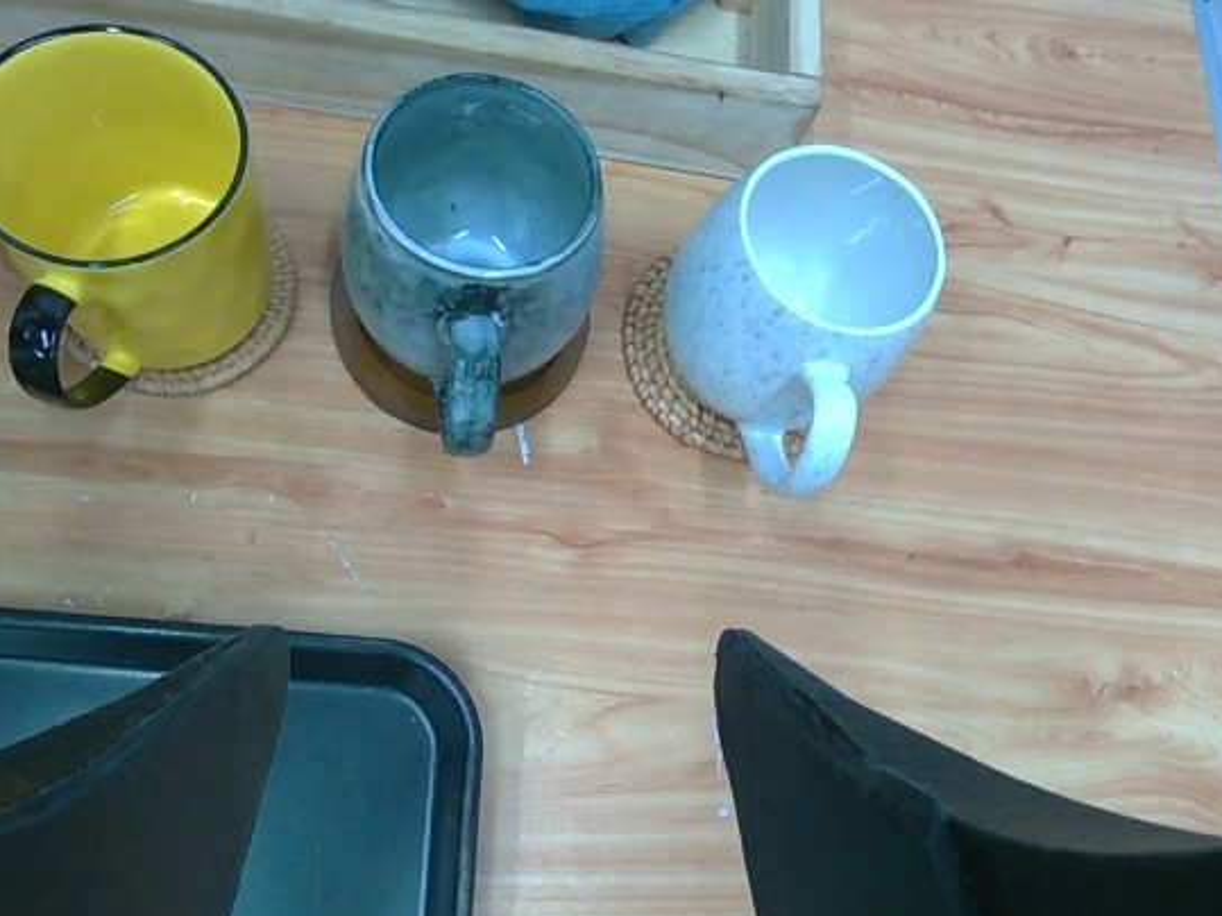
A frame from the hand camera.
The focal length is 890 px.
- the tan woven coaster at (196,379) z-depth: 34.8 cm
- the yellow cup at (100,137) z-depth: 31.1 cm
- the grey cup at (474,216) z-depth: 36.6 cm
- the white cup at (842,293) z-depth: 35.7 cm
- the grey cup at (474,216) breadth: 8.9 cm
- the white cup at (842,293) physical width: 8.7 cm
